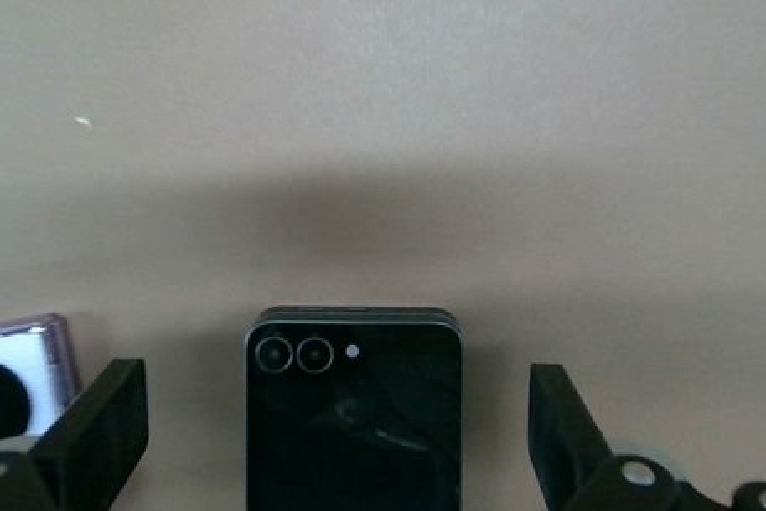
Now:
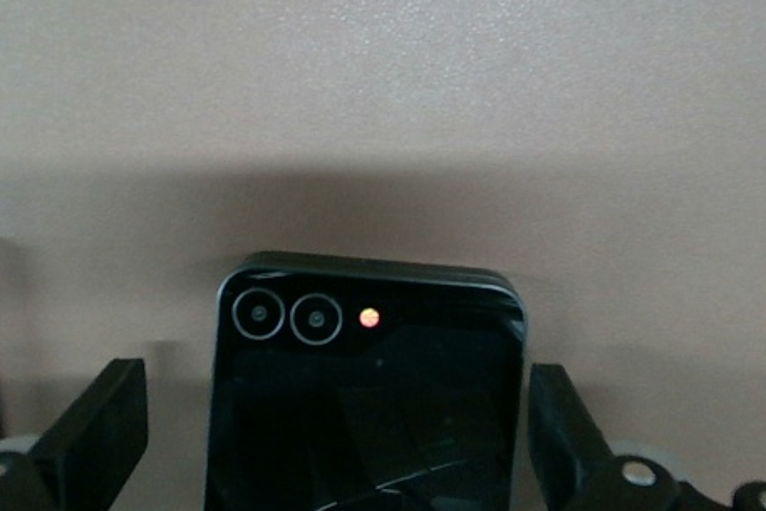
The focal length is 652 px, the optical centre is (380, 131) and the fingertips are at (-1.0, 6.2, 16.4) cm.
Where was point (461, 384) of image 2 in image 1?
[421, 394]
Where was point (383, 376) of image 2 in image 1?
[365, 391]
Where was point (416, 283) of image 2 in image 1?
[382, 325]
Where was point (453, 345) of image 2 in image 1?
[413, 367]
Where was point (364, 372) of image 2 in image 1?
[352, 389]
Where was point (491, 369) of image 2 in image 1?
[442, 386]
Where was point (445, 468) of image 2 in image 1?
[416, 471]
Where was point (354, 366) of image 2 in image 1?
[344, 385]
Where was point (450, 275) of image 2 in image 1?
[406, 315]
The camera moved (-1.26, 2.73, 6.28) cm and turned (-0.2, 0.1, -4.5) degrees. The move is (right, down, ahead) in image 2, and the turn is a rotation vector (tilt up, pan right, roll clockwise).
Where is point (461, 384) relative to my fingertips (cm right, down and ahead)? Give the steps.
Match in image 1: (421, 394)
Lens distortion: small
Without the rotation = (421, 394) rotated by (0.2, -0.1, 4.5) degrees = (399, 394)
Parallax in x = 399 − 461 = -62 px
Pixels from centre = 399 − 380 = 19 px
Depth = (focal length × move right − pixels from centre × move ahead) ÷ parallax = (652 × (-1.26) − 19 × 6.28) ÷ (-62) = (-821.52 − 119.32) ÷ (-62) = -940.84 ÷ (-62) = 15.2 cm
Right of the camera = (x − centre x) × depth ÷ focal length = (461 − 380) × 15.2 ÷ 652 = 1.9 cm
Down from the camera = (y − centre y) × depth ÷ focal length = (384 − 131) × 15.2 ÷ 652 = 5.9 cm
Offset = (right, down, depth) − fingertips = (1.9, 5.9, 15.2) − (-1.0, 6.2, 16.4) = (2.9, -0.3, -1.2) cm
Is that point where the fingertips would close? maybe
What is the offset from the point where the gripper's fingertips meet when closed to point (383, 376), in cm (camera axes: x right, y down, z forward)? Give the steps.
Match in image 1: (365, 391)
Lens distortion: small
Without the rotation = (365, 391) rotated by (0.2, -0.1, 4.5) degrees = (344, 386)
Parallax in x = 344 − 383 = -39 px
Pixels from centre = 344 − 380 = -36 px
Depth = (focal length × move right − pixels from centre × move ahead) ÷ parallax = (652 × (-1.26) − (-36) × 6.28) ÷ (-39) = (-821.52 − (-226.08)) ÷ (-39) = -595.44 ÷ (-39) = 15.3 cm
Right of the camera = (x − centre x) × depth ÷ focal length = (383 − 380) × 15.3 ÷ 652 = 0.1 cm
Down from the camera = (y − centre y) × depth ÷ focal length = (376 − 131) × 15.3 ÷ 652 = 5.7 cm
Offset = (right, down, depth) − fingertips = (0.1, 5.7, 15.3) − (-1.0, 6.2, 16.4) = (1.1, -0.5, -1.1) cm
Is that point where the fingertips would close? yes
